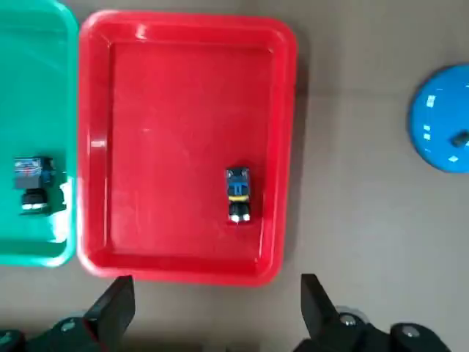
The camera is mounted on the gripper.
[request] What distance lies between the green tray located at (38, 28) and the tips of the gripper? Report lengths in cm. Roughly is fine.
[reply] 41 centimeters.
